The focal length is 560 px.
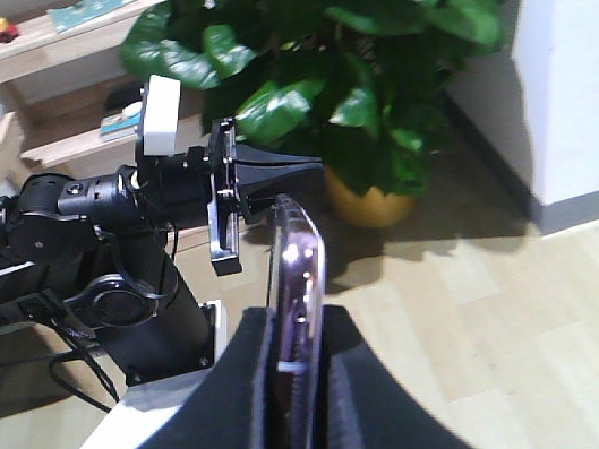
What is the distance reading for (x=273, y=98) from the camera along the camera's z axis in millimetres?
1127

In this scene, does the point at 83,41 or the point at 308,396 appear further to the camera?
the point at 83,41

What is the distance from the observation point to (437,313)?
1495 mm

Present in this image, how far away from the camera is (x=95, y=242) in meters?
0.45

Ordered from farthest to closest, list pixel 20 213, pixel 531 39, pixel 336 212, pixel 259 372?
pixel 336 212, pixel 531 39, pixel 20 213, pixel 259 372

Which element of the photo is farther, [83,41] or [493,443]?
[83,41]

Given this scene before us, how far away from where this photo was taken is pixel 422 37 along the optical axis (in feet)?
4.03

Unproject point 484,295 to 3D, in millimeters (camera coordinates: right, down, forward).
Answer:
(489, 189, 1500)

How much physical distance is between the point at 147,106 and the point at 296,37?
2.808 ft

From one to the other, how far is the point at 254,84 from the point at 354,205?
1.995 ft

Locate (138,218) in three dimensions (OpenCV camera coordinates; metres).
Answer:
(-0.126, -0.004, 0.439)

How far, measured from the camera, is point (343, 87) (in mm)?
1228

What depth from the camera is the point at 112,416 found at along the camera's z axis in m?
0.56

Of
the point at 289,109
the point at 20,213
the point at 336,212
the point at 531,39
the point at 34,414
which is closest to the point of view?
the point at 20,213

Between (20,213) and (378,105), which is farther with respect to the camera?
(378,105)

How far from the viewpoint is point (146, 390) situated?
55.8 centimetres

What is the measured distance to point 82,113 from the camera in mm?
1751

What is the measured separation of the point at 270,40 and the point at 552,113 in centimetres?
68.8

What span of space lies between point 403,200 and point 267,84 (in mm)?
696

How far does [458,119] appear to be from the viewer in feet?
6.37

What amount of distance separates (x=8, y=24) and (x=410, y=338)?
133.6 cm

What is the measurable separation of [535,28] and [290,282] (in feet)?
4.42

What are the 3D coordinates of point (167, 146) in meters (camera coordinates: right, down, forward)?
(-0.094, -0.056, 0.396)
